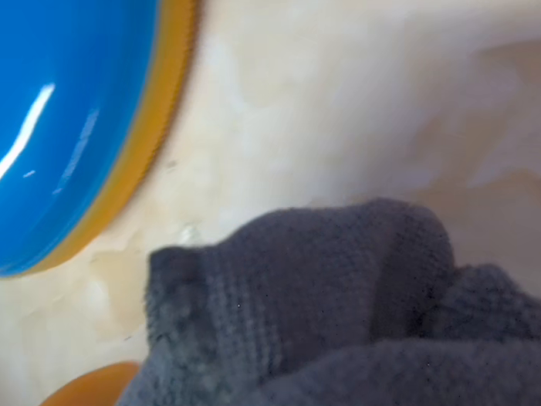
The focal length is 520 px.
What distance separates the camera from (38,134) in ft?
0.508

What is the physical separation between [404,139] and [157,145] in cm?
8.7

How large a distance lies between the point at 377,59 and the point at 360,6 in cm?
1.4

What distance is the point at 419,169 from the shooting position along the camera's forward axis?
0.398 ft

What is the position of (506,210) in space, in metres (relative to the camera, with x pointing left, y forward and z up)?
(-0.054, 0.109, -0.002)

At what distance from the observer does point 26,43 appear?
148 millimetres

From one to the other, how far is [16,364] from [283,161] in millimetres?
154

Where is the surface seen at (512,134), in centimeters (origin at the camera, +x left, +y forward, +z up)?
(-5.4, 10.7, 1.4)

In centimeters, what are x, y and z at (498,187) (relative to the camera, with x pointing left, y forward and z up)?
(-5.2, 11.0, 0.3)

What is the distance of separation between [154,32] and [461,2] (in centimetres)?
8.4

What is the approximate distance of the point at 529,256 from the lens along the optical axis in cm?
10.6

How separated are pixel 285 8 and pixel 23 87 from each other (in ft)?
0.234

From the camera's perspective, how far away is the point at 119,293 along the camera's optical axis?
194mm

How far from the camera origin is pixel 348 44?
0.433 feet

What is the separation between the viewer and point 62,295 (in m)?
0.215

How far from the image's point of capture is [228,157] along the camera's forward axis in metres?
0.160

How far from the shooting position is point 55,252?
17.8 centimetres
